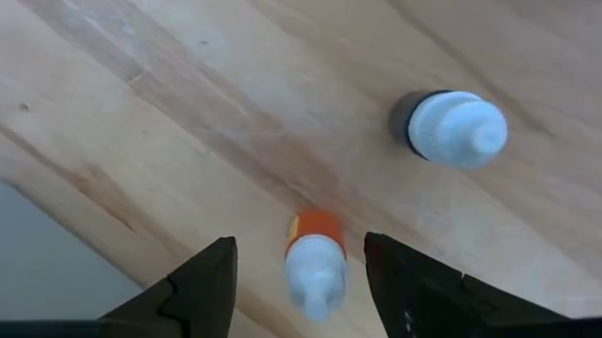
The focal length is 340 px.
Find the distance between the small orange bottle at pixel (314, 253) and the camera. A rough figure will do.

3 inches.

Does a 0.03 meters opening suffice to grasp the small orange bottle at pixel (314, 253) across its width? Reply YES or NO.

YES.

